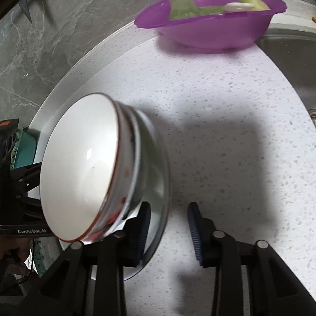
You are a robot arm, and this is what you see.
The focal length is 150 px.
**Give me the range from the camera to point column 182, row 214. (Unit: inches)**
4.9 inches

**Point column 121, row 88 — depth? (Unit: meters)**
0.229 meters

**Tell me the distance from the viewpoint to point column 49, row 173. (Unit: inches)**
5.1 inches

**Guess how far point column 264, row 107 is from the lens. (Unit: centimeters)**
11.2 centimeters

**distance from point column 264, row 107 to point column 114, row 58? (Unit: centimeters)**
32.7 centimeters

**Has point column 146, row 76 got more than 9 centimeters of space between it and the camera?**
yes

